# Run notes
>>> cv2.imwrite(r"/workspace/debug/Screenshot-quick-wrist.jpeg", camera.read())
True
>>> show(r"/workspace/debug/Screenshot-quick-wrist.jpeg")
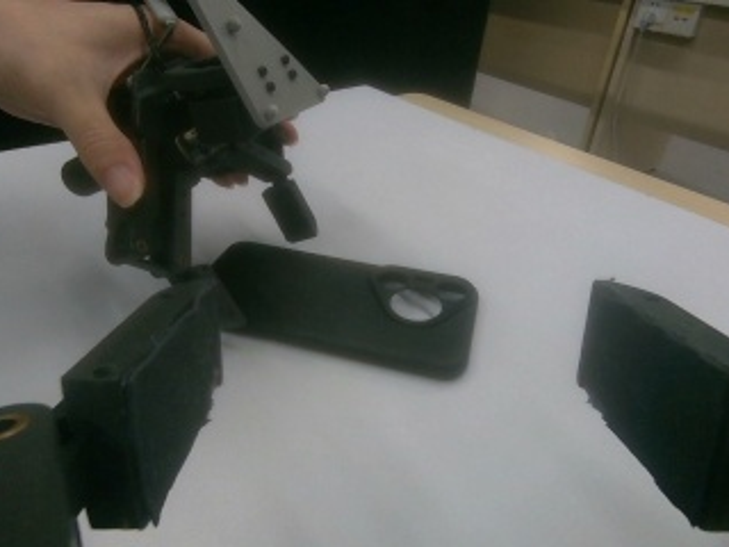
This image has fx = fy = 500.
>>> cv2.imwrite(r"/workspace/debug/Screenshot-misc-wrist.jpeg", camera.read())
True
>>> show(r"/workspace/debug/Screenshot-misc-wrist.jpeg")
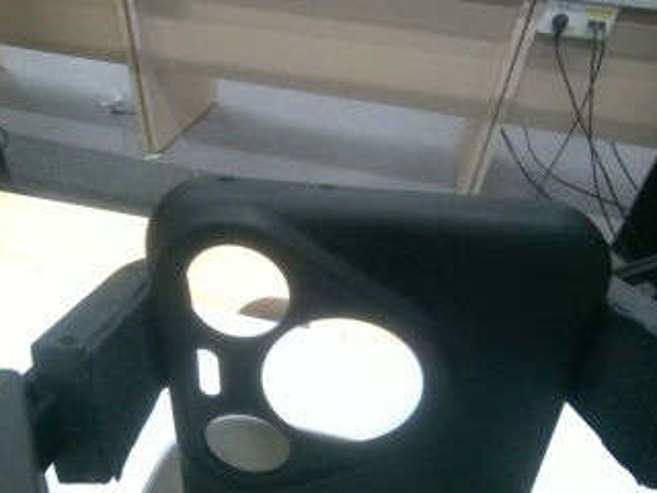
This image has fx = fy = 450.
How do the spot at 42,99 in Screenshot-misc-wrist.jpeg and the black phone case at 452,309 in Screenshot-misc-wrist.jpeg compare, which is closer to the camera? It looks like the black phone case at 452,309 in Screenshot-misc-wrist.jpeg is nearer.
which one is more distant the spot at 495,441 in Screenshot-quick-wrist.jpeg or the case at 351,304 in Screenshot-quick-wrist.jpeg The case at 351,304 in Screenshot-quick-wrist.jpeg is further.
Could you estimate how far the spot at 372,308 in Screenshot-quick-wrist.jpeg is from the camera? Looks like 28 centimetres.
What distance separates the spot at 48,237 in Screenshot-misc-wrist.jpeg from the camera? Depth: 34 centimetres.
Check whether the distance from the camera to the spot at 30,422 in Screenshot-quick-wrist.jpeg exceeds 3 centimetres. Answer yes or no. yes
